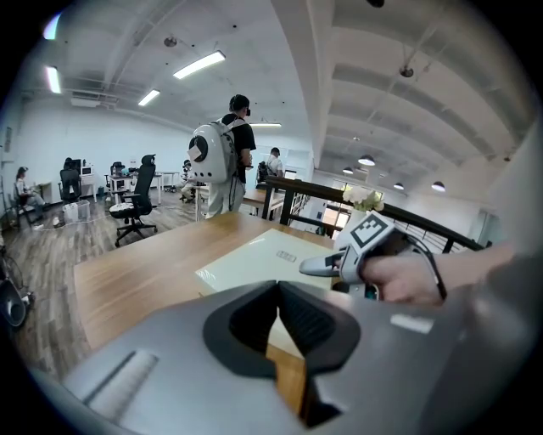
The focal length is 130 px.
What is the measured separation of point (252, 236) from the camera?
53.2 centimetres

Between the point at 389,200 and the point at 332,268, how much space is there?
758.7cm

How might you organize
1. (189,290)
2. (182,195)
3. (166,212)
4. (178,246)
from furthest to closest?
(182,195)
(166,212)
(178,246)
(189,290)

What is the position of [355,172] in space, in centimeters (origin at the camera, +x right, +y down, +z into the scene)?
(379.4, -209.9, 515.2)

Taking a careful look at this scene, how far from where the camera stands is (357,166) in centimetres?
502.0

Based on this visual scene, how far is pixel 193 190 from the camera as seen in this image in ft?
10.356

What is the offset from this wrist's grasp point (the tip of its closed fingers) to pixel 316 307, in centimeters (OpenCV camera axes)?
(1.9, 0.4, -4.0)

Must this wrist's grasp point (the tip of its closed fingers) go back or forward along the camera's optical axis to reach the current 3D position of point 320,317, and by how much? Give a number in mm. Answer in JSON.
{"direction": "back", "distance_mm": 43}

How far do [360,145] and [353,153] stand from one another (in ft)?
1.857

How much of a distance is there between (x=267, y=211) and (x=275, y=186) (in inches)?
7.34

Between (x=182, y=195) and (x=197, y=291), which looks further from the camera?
(x=182, y=195)

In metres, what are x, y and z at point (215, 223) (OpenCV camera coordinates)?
(-0.276, 0.026, 0.573)

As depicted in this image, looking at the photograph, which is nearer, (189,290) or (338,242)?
(189,290)

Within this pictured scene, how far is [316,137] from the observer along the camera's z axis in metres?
2.575

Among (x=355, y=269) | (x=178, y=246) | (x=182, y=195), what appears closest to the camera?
(x=355, y=269)

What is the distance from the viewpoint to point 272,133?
470.1cm

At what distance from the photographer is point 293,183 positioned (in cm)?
80.0

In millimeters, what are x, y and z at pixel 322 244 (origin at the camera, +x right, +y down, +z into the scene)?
(228, 125, 567)

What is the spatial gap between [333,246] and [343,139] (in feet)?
18.582

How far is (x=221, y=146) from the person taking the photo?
31.08 inches

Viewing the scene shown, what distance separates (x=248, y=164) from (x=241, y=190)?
24.6 cm

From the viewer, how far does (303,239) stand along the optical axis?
588mm

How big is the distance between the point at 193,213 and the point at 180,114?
4.412 m

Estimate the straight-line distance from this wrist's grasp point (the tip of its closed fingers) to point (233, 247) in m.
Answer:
0.351

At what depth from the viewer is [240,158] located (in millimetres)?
987

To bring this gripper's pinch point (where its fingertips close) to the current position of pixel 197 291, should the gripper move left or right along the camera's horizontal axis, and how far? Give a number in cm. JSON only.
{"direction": "left", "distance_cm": 17.1}

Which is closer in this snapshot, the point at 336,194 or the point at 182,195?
the point at 336,194
